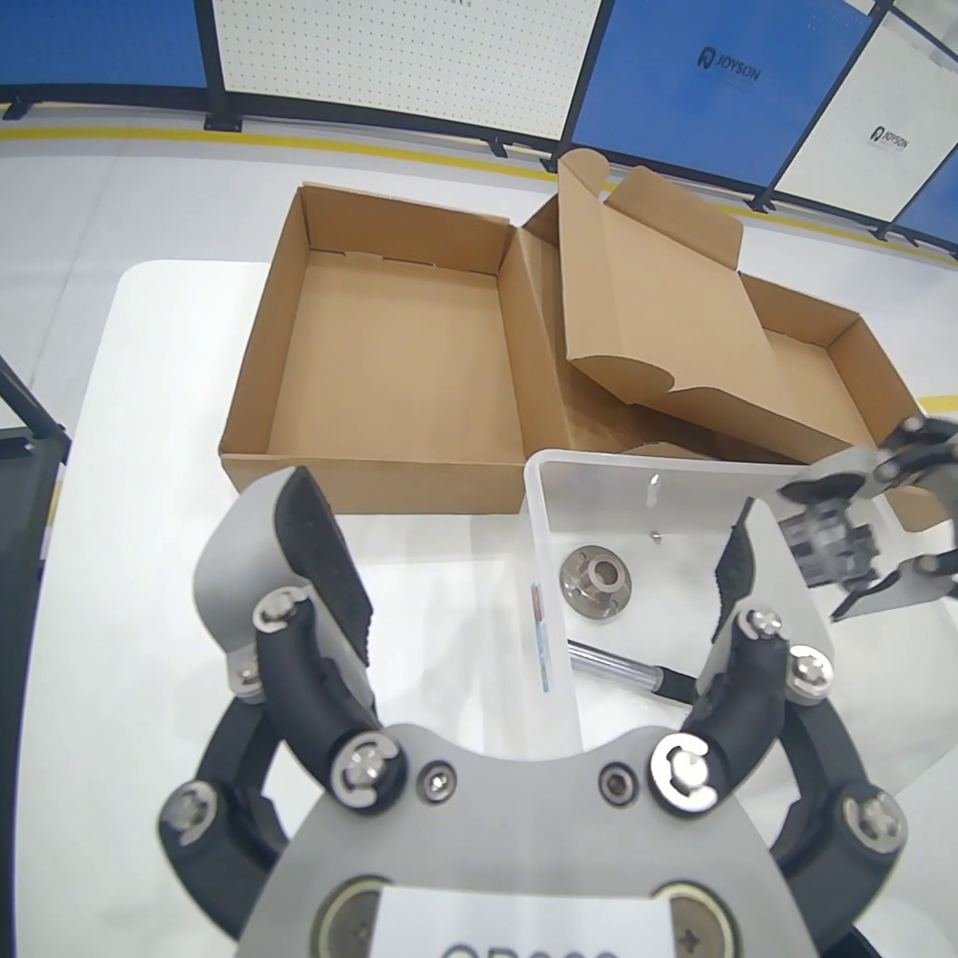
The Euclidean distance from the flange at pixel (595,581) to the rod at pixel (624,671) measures 6.5 cm.
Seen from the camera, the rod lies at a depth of 29.7 cm.
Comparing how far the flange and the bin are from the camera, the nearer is the bin.
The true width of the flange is 5.7 cm.
